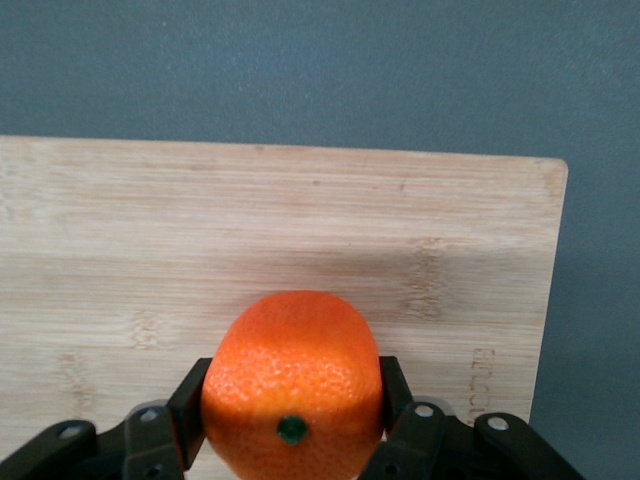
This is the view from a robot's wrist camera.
please estimate depth for the spot at (98, 206)
(in cm) Answer: 16.2
How much is the distance from the orange at (294, 345) to the board at (200, 219)? (in cm) Answer: 7.3
does the camera sit more than 30 cm from the board at (200, 219)
Write 1 for yes and 0 for no. Answer: 0
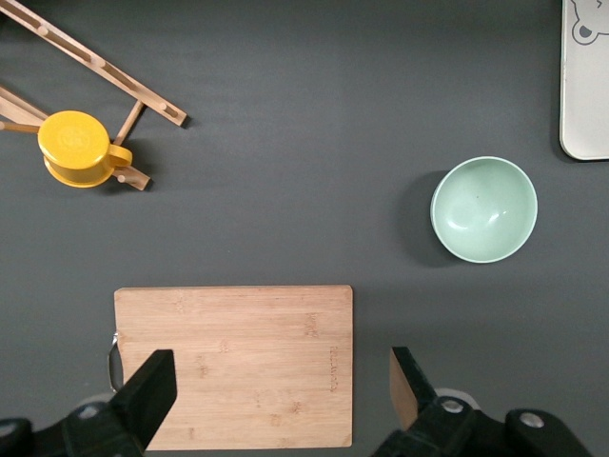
please estimate depth for the board at (233, 366)
(in cm) Answer: 52.1
How much is the distance from the board at (233, 366) to the spot at (79, 99)? (in cm) Answer: 42.0
does the camera sit more than 20 cm from the spot at (74, 324)
Write 1 for yes and 0 for no. Answer: 1
